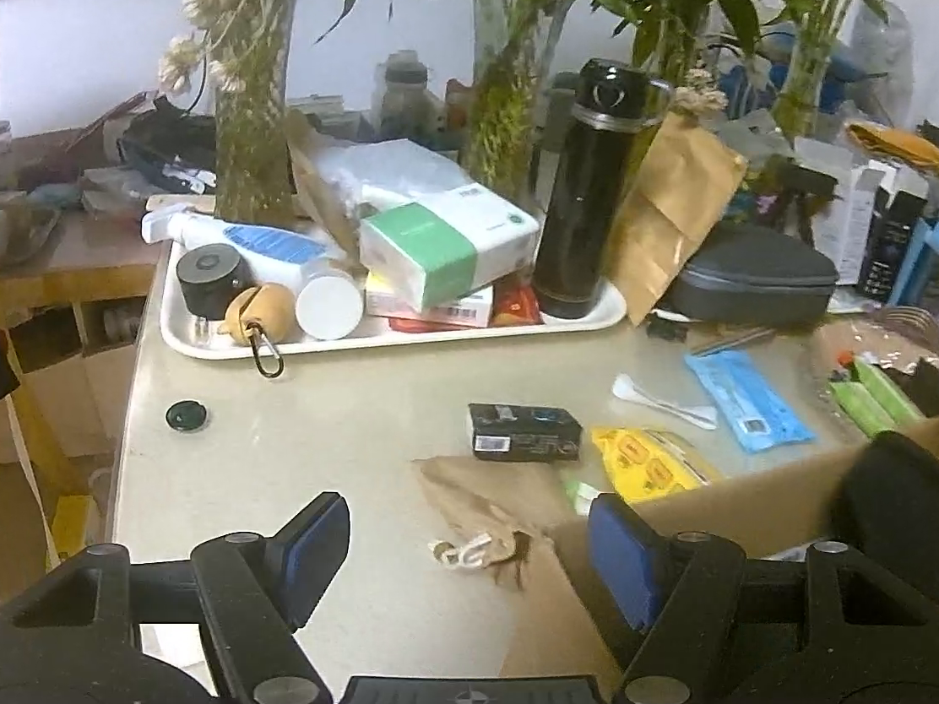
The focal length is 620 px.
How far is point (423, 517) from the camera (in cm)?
37.5
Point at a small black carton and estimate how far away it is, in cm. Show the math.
Position in the image: (506, 434)
Endpoints: (471, 431), (581, 436)
Apparent size = sqrt((581 - 471)**2 + (436 - 431)**2) = 110 px
True size ~ 7.3 cm
Depth = focal length * true size / apparent size = 620 * 7.3 / 110 = 41.1 cm
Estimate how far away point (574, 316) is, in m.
0.577
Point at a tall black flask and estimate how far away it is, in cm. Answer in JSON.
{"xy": [609, 114], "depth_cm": 46.4}
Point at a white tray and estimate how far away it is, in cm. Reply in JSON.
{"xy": [177, 323], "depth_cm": 47.1}
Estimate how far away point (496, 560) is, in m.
0.349
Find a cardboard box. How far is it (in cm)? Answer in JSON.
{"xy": [796, 499], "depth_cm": 21.0}
